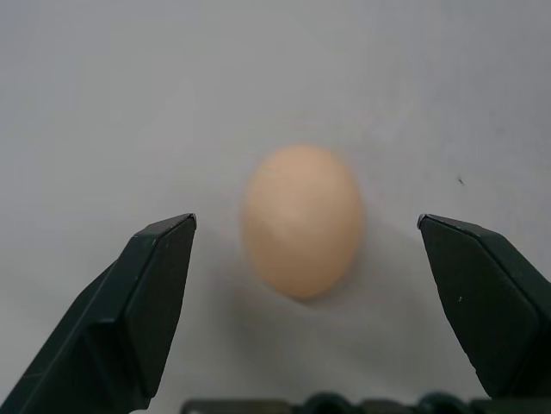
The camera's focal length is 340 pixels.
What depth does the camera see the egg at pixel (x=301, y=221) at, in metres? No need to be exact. Close to 0.11 metres.
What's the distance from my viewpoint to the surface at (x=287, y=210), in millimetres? It's 112 millimetres away.
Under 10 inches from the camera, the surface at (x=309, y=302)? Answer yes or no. Yes
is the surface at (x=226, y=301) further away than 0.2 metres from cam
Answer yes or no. No
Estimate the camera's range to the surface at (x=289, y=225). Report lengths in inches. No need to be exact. 4 inches or so.
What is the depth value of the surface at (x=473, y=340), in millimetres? About 75 millimetres.
